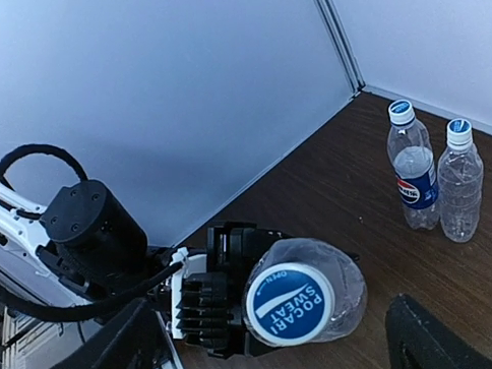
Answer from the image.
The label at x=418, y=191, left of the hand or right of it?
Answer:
Right
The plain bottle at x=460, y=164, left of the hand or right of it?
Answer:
Right
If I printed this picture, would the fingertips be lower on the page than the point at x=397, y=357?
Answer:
No
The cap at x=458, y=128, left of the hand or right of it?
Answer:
Right
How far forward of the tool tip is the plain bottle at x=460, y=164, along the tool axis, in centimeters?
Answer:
26.1 cm
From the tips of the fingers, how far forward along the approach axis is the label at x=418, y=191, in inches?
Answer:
12.3 in
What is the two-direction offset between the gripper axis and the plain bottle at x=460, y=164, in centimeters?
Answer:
23.1 cm right, then 9.4 cm down
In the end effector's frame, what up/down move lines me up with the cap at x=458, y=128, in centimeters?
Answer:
4.9 cm down
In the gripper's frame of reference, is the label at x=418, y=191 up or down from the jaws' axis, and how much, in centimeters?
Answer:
16.3 cm down
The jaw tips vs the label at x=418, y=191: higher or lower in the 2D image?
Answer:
Lower
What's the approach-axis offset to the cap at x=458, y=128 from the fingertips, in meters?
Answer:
0.265 m
